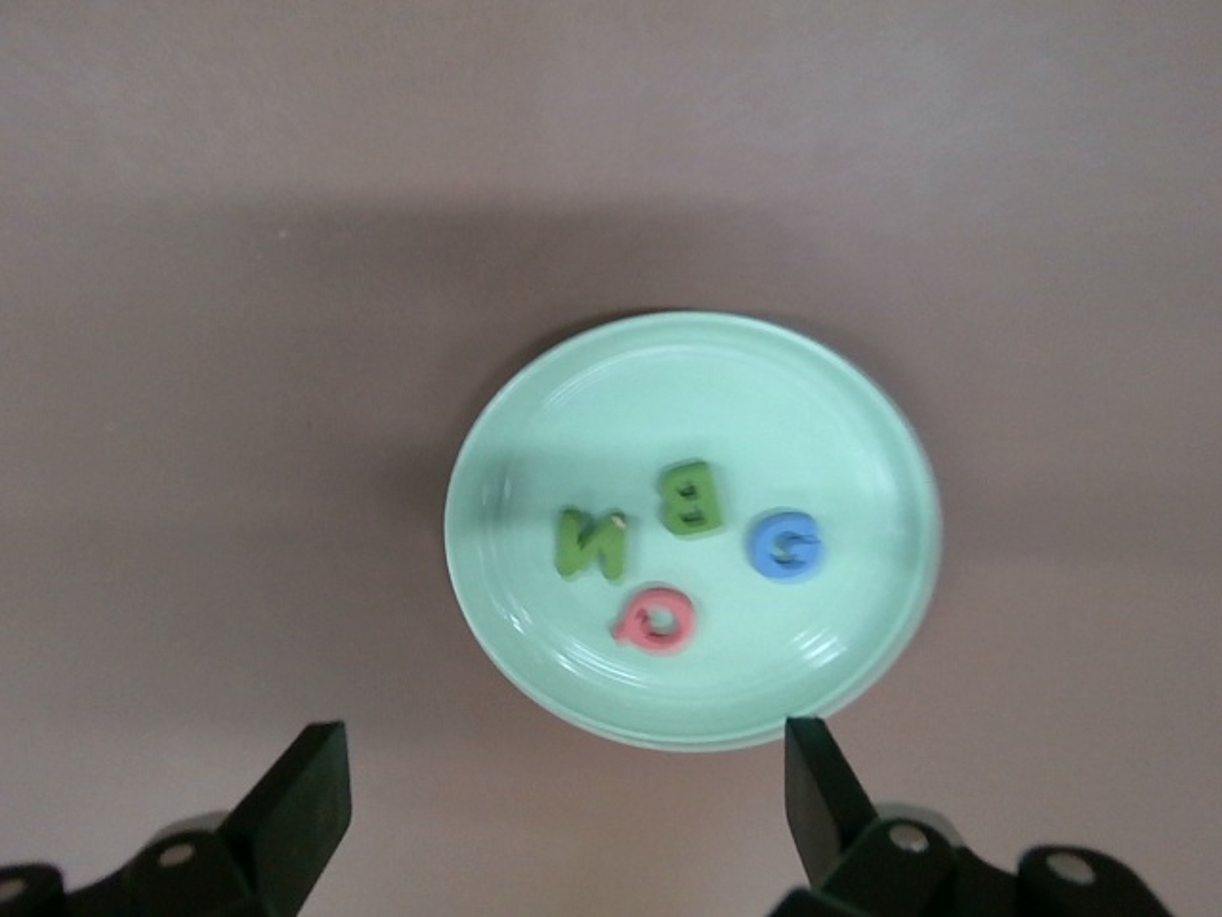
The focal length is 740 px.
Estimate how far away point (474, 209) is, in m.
0.283
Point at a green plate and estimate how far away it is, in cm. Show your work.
Pixel: (642, 396)
Endpoints: (445, 532), (940, 532)
Apparent size = 940 - 445 = 495 px
Actual size ≈ 19.8 cm
Depth = focal length * actual size / apparent size = 740 * 19.8 / 495 = 29.6 cm
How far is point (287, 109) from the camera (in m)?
0.275
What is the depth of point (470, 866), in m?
0.407
